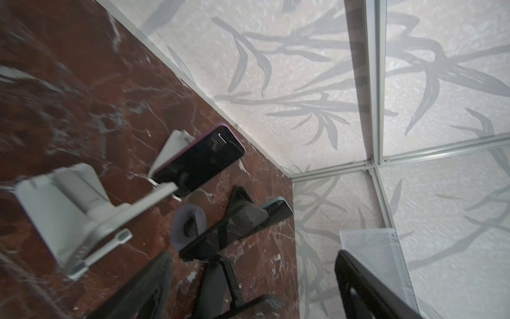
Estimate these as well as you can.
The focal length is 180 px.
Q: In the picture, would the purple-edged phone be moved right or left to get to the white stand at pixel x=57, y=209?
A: Left.
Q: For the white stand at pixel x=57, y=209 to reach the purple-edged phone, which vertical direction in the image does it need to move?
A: Up.
